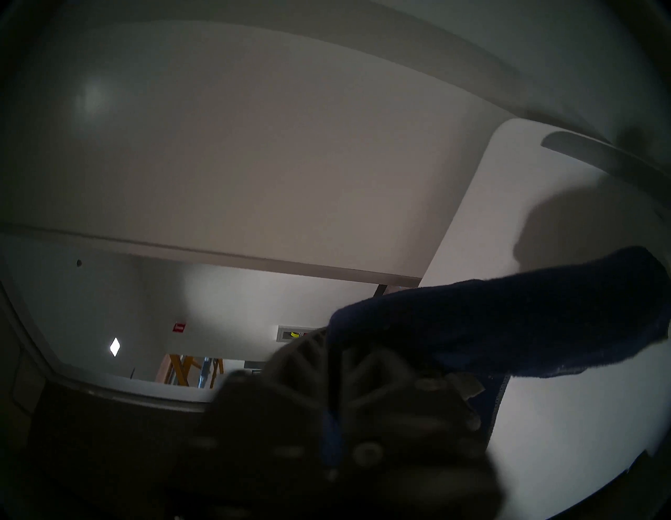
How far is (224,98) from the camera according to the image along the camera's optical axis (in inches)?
15.24

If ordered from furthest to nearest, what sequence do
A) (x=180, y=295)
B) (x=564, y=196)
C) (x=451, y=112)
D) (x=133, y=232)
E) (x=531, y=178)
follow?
(x=180, y=295) > (x=133, y=232) > (x=451, y=112) > (x=531, y=178) > (x=564, y=196)

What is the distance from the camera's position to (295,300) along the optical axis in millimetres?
2754

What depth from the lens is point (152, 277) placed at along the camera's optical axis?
2377 millimetres

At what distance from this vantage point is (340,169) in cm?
48.9

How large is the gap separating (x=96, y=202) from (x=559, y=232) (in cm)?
80.0

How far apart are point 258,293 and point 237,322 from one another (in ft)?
1.74

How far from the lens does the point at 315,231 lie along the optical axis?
0.56 m

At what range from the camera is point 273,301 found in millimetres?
2729

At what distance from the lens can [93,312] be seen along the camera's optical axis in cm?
167.0

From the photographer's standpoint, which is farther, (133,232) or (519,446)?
(133,232)

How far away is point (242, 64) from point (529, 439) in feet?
2.21

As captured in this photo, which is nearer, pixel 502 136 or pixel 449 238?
pixel 502 136

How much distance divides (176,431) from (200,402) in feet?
0.56

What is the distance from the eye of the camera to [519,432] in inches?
11.00

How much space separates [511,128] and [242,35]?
0.45m

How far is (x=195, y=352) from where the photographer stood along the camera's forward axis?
3.13 meters

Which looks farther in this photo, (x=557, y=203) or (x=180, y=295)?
(x=180, y=295)

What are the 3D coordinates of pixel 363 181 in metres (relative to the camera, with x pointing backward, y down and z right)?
(-0.510, -0.160, 0.059)

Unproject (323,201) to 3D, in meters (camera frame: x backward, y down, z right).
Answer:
(-0.525, -0.123, -0.022)

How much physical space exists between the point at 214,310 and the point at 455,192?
277.6 centimetres

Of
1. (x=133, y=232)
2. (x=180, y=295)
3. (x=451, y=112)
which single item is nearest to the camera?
(x=451, y=112)

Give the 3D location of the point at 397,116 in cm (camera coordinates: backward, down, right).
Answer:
(-44.2, -26.2, 11.5)
